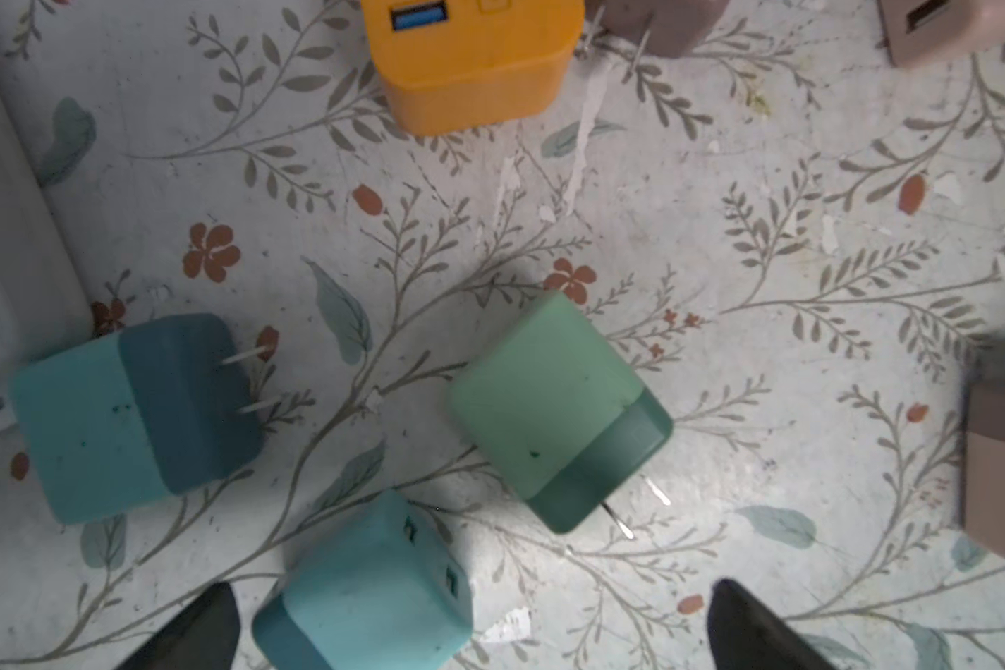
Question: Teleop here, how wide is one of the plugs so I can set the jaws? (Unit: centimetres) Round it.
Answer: 4

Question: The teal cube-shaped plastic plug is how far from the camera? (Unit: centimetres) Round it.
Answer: 12

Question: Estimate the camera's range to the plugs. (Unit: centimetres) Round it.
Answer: 12

